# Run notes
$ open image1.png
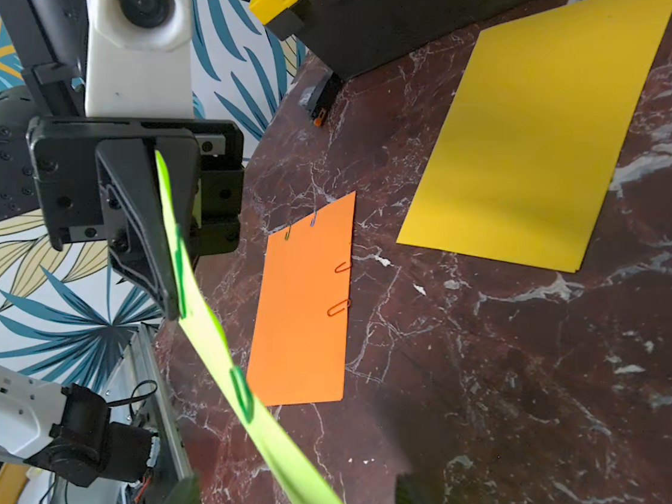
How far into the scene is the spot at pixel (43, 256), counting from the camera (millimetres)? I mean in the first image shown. 648 millimetres
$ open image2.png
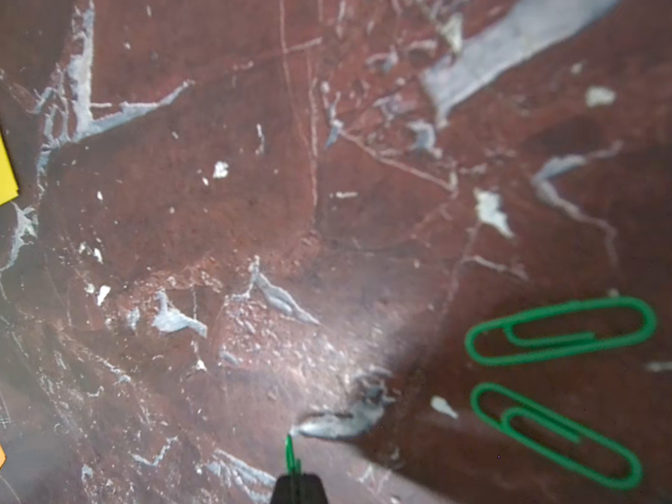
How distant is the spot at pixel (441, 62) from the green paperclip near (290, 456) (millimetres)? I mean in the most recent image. 100 millimetres
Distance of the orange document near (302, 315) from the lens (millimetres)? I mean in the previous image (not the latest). 426 millimetres
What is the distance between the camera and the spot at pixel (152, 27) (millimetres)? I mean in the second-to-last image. 158 millimetres
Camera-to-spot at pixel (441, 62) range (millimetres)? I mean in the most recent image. 76 millimetres
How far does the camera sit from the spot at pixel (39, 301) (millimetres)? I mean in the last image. 170 millimetres
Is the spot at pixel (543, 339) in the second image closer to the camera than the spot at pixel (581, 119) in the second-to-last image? yes
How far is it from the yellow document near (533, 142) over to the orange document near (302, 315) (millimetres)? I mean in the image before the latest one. 252 millimetres
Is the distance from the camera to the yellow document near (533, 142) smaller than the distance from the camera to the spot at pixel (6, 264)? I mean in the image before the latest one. yes
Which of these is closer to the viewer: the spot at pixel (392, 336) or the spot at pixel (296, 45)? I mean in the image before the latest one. the spot at pixel (392, 336)
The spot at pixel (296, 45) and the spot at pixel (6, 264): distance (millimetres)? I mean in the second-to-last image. 638 millimetres
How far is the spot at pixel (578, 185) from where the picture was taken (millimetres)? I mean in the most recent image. 71 millimetres
